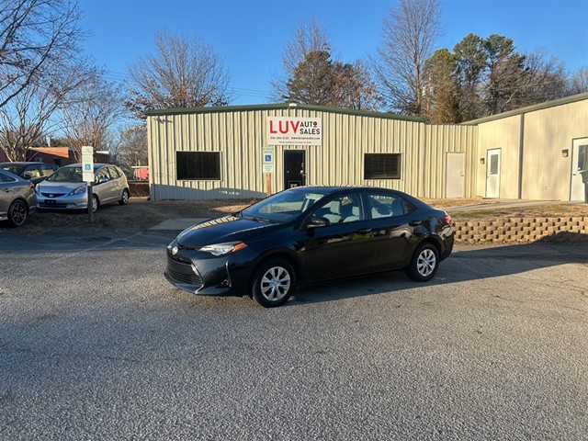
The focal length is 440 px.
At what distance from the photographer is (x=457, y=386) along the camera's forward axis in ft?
11.2

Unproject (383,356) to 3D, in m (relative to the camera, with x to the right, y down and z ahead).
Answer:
(0.81, 1.23, 3.94)

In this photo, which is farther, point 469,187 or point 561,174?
point 469,187

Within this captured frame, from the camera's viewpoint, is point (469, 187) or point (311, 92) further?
point (311, 92)

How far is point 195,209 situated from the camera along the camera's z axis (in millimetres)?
15609

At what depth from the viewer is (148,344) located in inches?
162

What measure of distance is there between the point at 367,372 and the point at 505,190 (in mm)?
17429

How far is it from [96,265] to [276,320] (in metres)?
4.18

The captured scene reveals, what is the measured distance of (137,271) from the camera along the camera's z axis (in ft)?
23.4

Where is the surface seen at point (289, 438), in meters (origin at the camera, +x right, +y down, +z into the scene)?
(-0.03, 1.34, 2.70)

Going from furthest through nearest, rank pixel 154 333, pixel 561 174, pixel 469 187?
pixel 469 187
pixel 561 174
pixel 154 333

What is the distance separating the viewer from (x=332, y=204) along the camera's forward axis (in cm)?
602

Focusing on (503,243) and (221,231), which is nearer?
(221,231)

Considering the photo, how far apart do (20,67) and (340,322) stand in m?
18.8

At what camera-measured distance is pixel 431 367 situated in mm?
3729

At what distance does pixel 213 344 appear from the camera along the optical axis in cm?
417

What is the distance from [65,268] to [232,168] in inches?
461

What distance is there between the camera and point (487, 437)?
2738 mm

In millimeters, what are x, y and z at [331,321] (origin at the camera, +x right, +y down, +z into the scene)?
(415, 1122, 4883)

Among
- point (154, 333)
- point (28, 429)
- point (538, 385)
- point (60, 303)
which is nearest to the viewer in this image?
point (28, 429)

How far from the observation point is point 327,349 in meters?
4.09

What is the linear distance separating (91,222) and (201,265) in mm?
8004

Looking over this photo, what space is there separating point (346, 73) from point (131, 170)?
44.1 metres
